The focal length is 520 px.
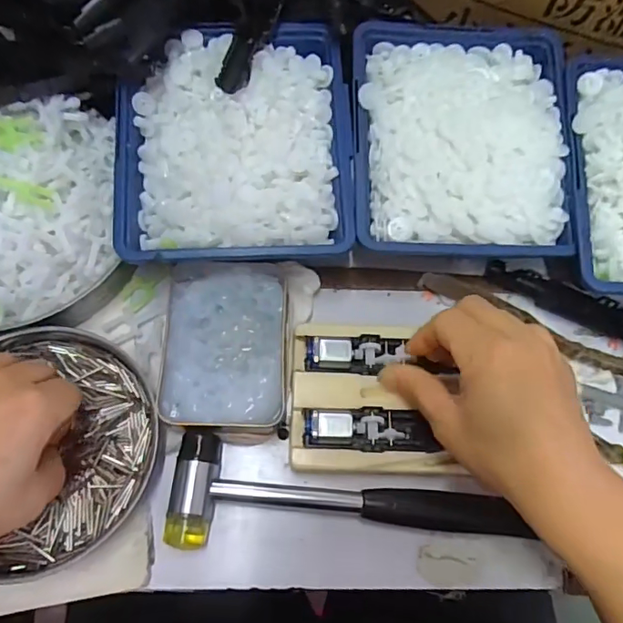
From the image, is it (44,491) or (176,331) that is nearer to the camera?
(44,491)

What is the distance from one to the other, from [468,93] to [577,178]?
8.7 centimetres

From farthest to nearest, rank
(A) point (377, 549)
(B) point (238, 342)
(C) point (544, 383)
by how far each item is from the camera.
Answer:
1. (B) point (238, 342)
2. (A) point (377, 549)
3. (C) point (544, 383)

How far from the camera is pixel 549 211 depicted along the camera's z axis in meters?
0.327

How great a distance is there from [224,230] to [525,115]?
204 mm

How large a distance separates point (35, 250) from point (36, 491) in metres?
0.141

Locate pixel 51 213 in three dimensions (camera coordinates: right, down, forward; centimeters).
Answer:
(-15.9, -6.0, 31.6)

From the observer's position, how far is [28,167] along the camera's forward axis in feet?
0.987

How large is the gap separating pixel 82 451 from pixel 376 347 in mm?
183

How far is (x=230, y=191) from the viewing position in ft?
1.024

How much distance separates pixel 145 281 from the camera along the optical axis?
1.148 ft

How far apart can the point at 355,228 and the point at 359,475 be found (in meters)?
0.149

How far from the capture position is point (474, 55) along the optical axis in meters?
0.356

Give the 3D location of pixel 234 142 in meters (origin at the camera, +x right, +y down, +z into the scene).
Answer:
(-0.046, -0.102, 0.313)

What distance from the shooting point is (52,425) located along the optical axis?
25.6 centimetres

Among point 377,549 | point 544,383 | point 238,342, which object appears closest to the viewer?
point 544,383

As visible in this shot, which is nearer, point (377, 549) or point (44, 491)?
point (44, 491)

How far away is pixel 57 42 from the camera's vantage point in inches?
13.48

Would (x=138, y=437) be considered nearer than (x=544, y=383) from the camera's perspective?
No

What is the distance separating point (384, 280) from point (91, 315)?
19.8 centimetres

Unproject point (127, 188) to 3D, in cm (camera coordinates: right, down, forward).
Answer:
(-11.2, -7.5, 31.7)

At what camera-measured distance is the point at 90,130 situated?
13.48 inches

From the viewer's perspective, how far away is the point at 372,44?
0.358 metres
